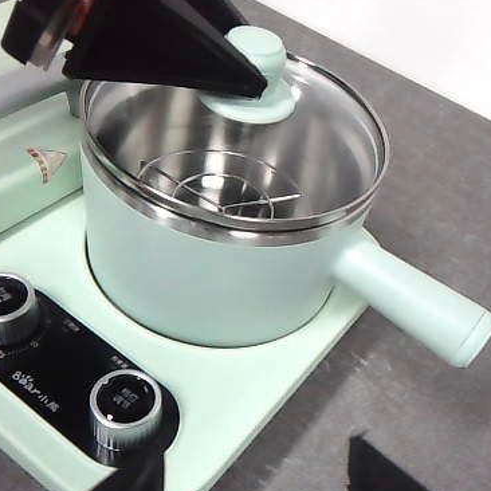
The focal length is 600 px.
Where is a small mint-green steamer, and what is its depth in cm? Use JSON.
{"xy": [204, 268], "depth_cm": 28.2}
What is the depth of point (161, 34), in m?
0.256
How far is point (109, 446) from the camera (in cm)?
28.0
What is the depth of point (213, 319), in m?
0.312
